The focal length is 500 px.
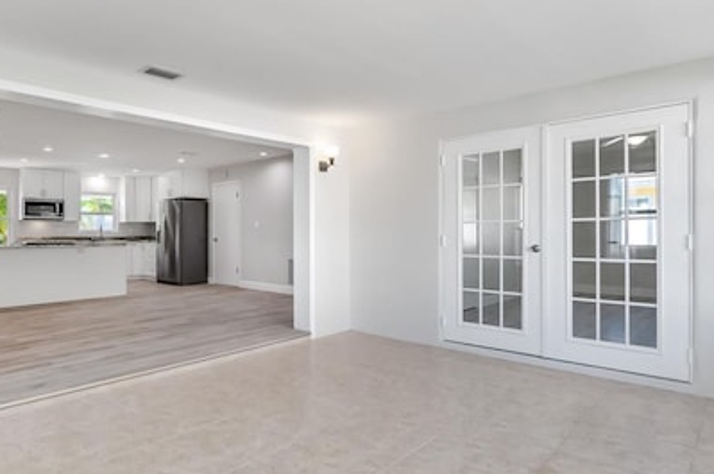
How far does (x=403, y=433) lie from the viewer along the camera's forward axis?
2959mm

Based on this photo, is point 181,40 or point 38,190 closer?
point 181,40

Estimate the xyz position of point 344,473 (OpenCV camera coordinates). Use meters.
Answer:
(-0.08, 1.15, 2.44)

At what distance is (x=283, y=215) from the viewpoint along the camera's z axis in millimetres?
8661

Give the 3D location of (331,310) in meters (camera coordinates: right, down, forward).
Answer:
(-0.33, 0.84, 5.69)

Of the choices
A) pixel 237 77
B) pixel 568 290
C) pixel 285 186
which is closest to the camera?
pixel 237 77

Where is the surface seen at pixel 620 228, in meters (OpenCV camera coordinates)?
(2.00, -0.07, 4.31)

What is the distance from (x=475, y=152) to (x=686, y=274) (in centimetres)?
191

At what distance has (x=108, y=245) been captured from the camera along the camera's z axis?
7818 mm

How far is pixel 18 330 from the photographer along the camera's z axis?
207 inches

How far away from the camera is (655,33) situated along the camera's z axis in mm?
3403

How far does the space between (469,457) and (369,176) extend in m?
3.53

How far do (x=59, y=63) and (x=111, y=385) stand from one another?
7.83ft

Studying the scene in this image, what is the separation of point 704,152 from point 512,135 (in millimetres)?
1365

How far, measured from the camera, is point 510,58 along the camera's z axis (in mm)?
3708

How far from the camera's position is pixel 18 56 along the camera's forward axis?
3006 mm

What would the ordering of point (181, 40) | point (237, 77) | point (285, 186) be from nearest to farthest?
point (181, 40) → point (237, 77) → point (285, 186)

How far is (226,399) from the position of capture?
133 inches

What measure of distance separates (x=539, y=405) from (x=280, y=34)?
2971 millimetres

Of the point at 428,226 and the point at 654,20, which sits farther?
the point at 428,226

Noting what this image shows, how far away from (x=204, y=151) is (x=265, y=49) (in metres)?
4.76

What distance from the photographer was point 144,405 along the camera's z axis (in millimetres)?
3189

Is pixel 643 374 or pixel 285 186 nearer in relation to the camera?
pixel 643 374
